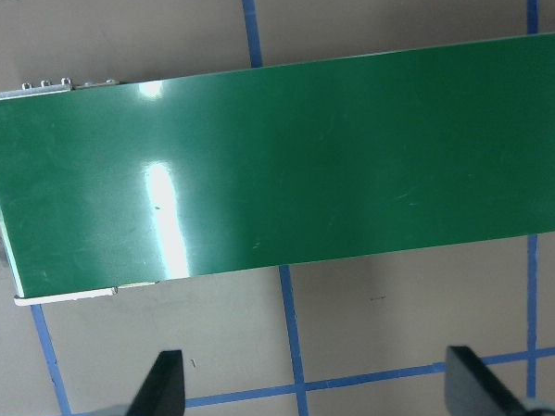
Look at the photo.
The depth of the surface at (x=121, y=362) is 16.9in.
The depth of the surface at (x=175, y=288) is 16.3in.
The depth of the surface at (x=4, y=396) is 17.1in.
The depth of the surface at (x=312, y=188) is 12.9in.
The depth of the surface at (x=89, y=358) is 16.8in.
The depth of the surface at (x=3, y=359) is 16.7in.
